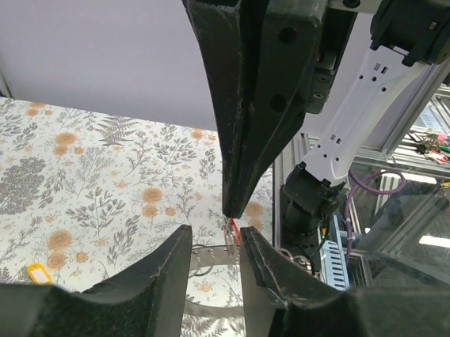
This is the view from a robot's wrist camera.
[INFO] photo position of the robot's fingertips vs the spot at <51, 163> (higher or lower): lower
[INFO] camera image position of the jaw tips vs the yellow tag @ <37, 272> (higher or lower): higher
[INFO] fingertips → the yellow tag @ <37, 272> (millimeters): 440
